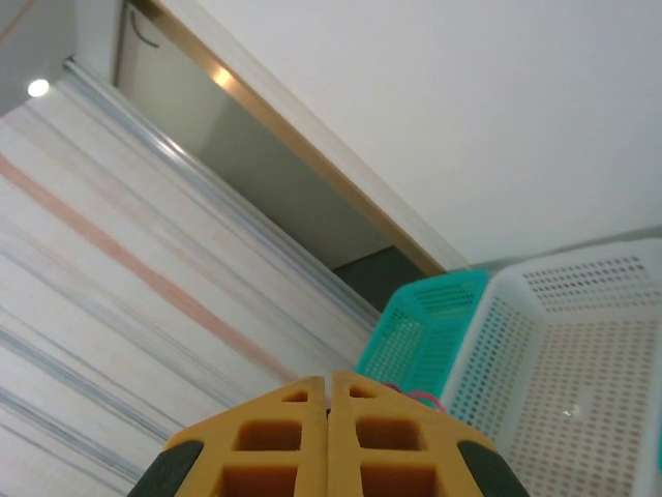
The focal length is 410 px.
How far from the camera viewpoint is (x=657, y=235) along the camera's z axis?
1.931 feet

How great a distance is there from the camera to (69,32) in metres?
2.687

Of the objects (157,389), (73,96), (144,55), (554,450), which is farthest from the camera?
(144,55)

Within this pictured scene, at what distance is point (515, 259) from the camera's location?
78.5 cm

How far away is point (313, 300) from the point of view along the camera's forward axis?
39.68 inches

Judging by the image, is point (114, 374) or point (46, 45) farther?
point (46, 45)

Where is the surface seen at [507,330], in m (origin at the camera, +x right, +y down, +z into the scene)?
(0.284, 0.135, 0.645)

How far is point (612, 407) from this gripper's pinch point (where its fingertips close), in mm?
553

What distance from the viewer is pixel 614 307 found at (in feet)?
1.866

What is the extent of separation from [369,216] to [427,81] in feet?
1.168

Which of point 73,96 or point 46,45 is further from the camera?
point 46,45

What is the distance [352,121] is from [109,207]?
0.522m

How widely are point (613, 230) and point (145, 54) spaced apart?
3418mm

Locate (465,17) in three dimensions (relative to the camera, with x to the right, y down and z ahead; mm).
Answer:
(167, -278, 491)

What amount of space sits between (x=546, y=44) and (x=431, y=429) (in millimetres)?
535

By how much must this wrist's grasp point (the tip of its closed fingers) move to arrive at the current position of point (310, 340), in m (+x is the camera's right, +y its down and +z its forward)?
(-0.043, 0.192, 0.886)

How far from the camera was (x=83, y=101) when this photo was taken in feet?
2.796

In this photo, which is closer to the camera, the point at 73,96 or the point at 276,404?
the point at 276,404

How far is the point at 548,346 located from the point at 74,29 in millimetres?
3351

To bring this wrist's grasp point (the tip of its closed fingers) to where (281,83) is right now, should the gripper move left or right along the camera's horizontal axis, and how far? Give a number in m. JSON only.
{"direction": "left", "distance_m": 0.085}

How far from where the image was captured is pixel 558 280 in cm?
60.9

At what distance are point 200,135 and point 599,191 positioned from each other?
135.60 inches

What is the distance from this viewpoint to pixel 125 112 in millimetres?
867

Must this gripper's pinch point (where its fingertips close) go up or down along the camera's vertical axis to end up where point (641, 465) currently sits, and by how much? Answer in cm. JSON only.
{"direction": "down", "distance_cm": 15.4}

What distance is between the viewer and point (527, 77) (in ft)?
1.665

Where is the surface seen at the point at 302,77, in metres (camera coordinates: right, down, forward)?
(-0.045, -0.289, 0.695)

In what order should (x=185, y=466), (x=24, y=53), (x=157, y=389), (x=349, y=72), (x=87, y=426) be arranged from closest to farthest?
(x=185, y=466), (x=349, y=72), (x=87, y=426), (x=157, y=389), (x=24, y=53)
